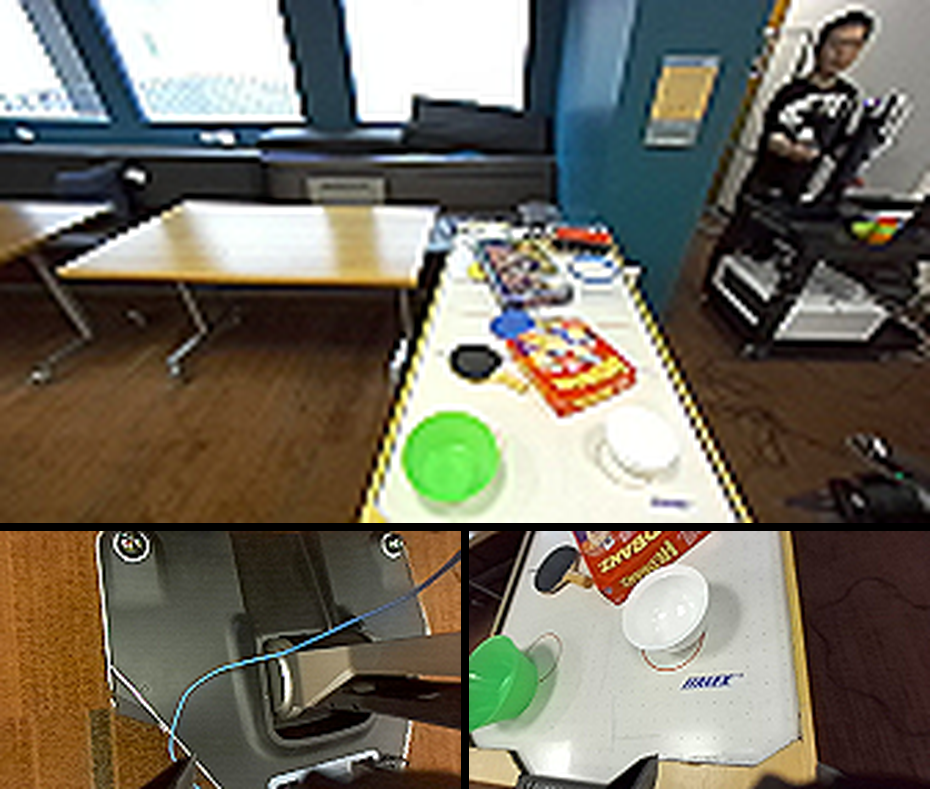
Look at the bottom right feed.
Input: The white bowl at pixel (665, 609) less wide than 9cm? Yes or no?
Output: No.
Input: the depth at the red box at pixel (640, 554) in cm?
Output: Approximately 46.5cm.
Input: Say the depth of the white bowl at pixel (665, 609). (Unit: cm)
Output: I'd estimate 42.7cm.
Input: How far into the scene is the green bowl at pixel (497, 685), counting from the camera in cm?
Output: 59.0cm or so.
